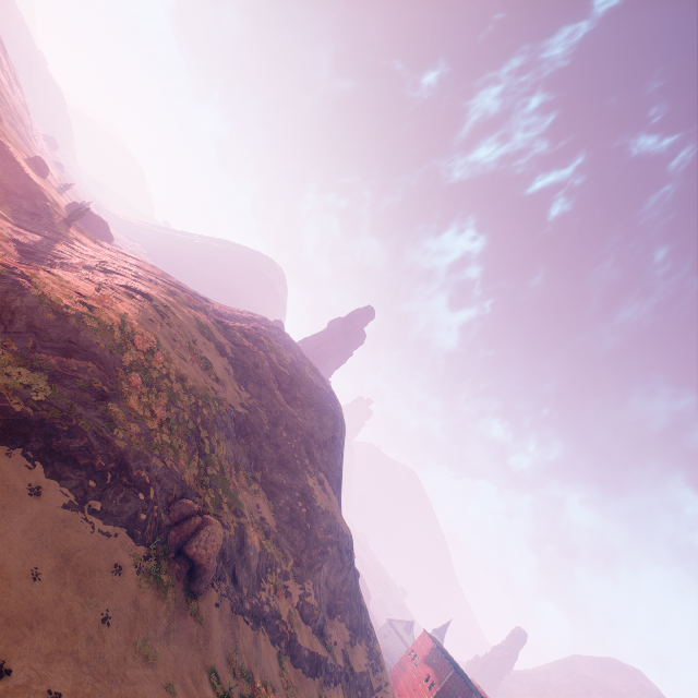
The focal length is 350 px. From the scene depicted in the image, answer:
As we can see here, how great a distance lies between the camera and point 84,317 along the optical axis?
22750 mm

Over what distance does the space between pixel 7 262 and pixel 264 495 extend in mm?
29980

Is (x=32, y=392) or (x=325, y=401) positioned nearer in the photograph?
(x=32, y=392)

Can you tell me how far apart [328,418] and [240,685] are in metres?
42.2

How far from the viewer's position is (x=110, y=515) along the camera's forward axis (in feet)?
60.7

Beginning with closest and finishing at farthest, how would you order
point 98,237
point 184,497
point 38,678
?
point 38,678 → point 184,497 → point 98,237

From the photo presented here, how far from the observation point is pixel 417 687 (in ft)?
195

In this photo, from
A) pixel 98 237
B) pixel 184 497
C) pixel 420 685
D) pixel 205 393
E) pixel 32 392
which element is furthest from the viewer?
pixel 98 237

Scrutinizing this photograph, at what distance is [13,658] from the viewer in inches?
420

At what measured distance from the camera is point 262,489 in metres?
39.1

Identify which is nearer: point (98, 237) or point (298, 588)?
point (298, 588)

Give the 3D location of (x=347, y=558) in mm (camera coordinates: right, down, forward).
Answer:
(-224, 28781, 47844)

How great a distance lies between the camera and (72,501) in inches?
672

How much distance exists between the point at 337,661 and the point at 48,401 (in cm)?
3788

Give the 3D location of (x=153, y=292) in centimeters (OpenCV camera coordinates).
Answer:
(-2203, -632, 3928)

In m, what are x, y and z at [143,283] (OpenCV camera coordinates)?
(-26.64, -8.55, 45.22)

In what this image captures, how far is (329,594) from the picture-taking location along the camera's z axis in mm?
44344

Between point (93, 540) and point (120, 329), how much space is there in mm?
14424

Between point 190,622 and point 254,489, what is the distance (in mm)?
17106

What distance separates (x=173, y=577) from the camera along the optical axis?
814 inches

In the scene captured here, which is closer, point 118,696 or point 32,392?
point 118,696

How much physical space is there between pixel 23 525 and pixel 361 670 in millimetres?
44182

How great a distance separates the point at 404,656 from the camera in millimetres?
69312
